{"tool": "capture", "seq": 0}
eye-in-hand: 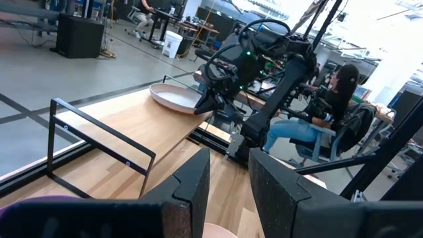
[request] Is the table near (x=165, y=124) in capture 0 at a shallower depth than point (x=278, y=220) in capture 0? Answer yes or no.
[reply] No
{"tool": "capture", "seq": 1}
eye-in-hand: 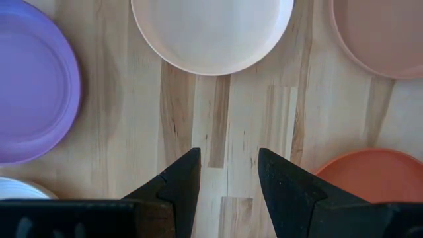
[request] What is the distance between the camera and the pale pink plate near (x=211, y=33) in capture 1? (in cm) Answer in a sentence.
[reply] It's 26.6 centimeters away.
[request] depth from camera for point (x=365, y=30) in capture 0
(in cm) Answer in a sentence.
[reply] Its depth is about 419.3 centimeters.
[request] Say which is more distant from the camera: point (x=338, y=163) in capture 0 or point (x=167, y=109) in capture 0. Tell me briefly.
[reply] Looks like point (x=338, y=163) in capture 0.
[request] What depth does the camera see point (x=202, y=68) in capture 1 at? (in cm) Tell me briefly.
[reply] Approximately 26.8 centimeters.
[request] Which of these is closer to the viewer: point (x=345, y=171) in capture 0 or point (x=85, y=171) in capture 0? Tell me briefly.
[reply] Point (x=85, y=171) in capture 0, it seems.
